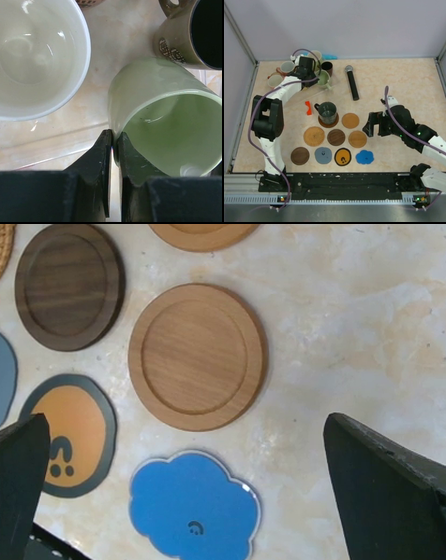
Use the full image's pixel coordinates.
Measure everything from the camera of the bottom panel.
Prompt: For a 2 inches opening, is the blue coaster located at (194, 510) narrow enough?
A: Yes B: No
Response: B: No

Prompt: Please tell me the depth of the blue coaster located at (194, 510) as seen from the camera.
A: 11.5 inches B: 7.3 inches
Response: A: 11.5 inches

